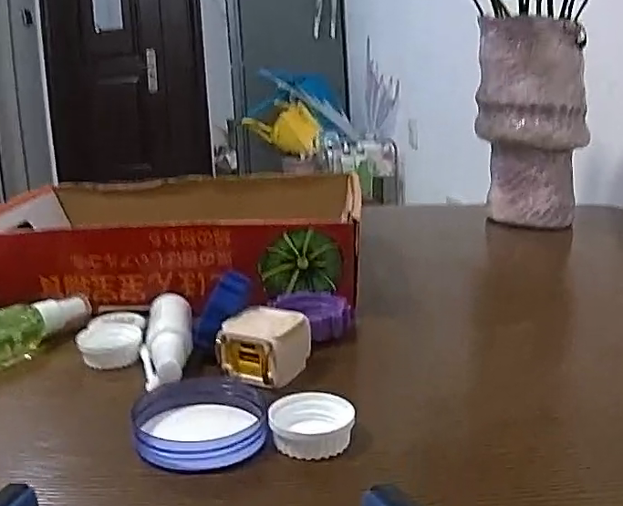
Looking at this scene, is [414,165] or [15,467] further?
[414,165]

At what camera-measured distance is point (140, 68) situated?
15.713 feet

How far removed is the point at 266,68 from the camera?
3.209m

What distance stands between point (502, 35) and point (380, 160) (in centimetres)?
157.7

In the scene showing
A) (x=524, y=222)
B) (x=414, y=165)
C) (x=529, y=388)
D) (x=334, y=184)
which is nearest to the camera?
(x=529, y=388)

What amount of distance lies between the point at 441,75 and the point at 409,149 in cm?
43.1

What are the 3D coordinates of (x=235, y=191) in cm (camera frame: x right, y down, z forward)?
(-7.6, -6.2, 68.9)

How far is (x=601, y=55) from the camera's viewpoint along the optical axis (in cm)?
92.6

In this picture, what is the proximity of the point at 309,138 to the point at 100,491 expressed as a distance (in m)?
2.615

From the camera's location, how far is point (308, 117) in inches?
113.67

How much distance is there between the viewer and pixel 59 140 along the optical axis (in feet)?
15.847

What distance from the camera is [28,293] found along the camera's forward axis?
1.586 ft

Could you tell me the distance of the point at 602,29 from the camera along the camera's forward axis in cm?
91.1

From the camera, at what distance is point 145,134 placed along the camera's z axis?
4909 mm

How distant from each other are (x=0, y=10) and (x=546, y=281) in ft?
13.999

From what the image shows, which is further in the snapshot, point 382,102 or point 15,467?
point 382,102

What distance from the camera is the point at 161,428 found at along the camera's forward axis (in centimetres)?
32.8

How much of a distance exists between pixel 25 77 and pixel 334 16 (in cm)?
236.9

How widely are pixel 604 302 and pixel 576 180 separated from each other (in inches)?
23.10

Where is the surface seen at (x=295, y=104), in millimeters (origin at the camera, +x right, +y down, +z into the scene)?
(-60, -655, 2954)

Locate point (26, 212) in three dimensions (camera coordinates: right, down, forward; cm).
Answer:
(-27.6, -4.4, 62.4)

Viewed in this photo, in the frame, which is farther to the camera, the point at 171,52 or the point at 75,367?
the point at 171,52

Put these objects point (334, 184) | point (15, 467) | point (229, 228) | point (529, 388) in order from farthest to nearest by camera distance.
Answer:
point (334, 184)
point (229, 228)
point (529, 388)
point (15, 467)
